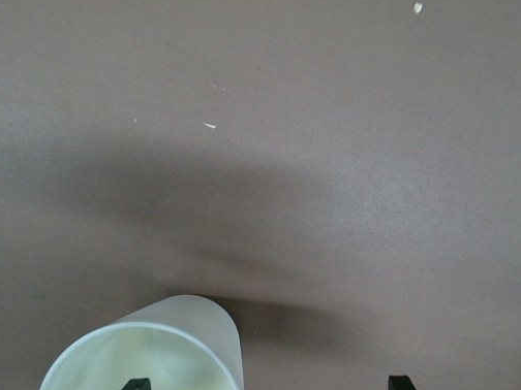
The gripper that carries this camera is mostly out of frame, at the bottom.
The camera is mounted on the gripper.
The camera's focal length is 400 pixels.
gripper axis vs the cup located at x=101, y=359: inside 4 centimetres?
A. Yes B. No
B
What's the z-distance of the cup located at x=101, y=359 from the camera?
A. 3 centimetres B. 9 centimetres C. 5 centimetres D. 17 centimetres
D
